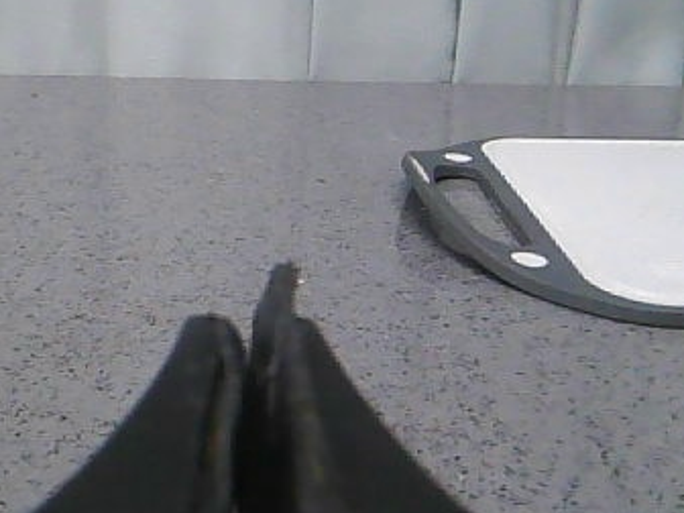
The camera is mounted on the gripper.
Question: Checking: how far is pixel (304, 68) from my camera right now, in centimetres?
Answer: ~77 centimeters

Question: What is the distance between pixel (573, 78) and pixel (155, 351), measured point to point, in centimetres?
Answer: ~54 centimeters

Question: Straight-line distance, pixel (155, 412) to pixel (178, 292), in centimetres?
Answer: ~32 centimeters

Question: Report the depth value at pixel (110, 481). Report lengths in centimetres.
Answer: ~8 centimeters

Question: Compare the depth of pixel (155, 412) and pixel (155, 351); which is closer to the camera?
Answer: pixel (155, 412)

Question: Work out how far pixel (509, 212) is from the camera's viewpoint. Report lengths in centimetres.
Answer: ~50 centimeters

